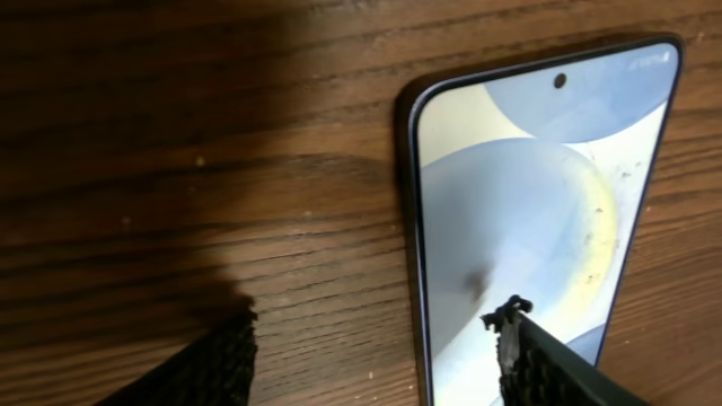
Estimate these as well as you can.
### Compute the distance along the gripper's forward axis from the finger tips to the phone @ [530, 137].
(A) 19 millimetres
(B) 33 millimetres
A

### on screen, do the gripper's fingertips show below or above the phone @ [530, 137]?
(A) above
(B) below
B

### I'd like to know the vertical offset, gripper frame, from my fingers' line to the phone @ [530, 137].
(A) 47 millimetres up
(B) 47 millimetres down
A

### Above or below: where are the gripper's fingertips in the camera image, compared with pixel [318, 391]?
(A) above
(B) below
A

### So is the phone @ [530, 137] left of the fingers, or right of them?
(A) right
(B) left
A

